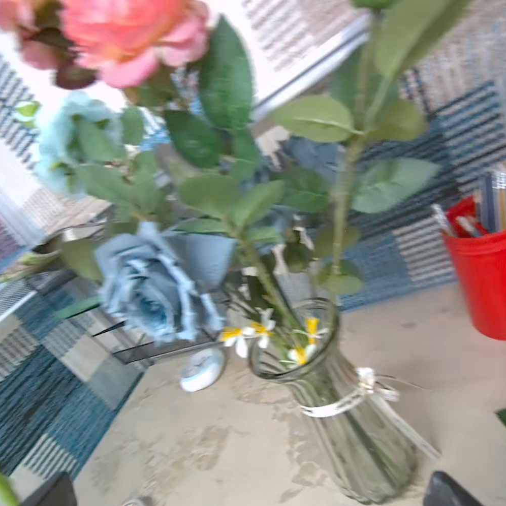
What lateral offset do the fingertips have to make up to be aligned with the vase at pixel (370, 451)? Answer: 11.2 centimetres to the right
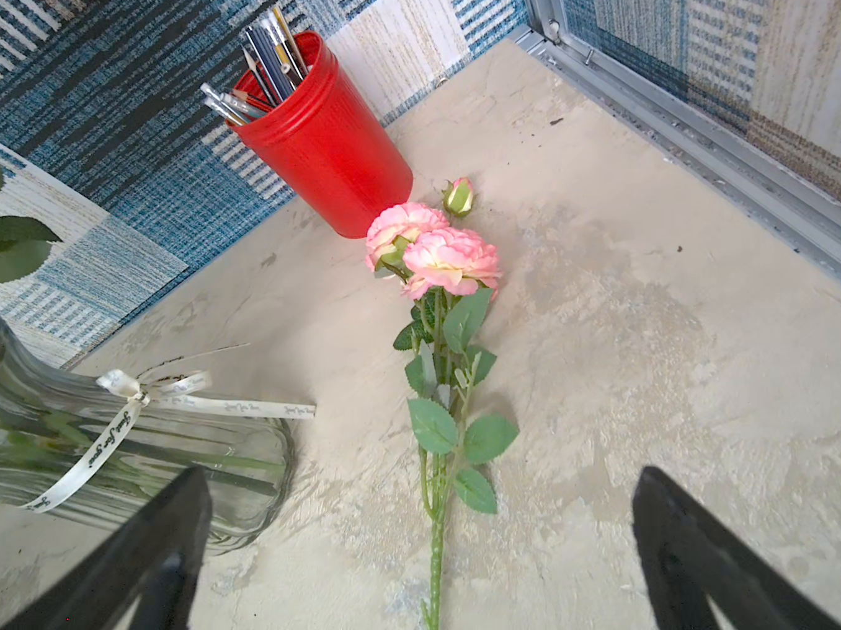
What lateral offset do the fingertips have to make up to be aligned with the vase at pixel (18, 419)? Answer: 19.9 centimetres to the left
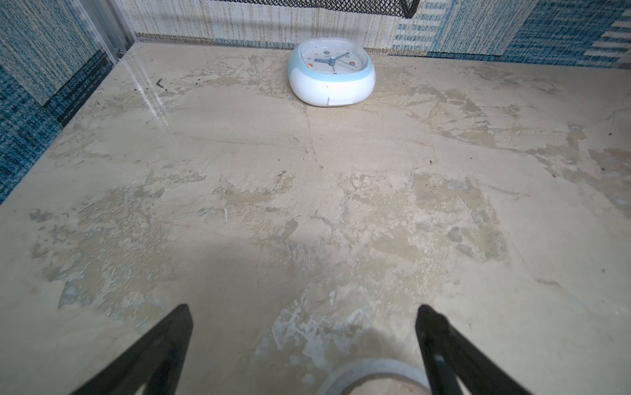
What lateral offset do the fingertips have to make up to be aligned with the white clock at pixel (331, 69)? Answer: 3.1 centimetres to the right
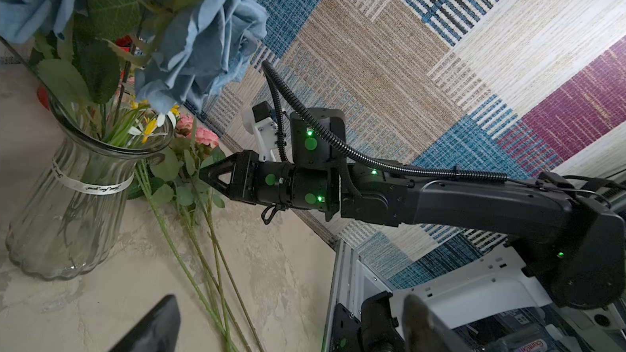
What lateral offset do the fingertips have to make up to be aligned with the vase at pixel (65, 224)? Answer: 21.7 centimetres to the left
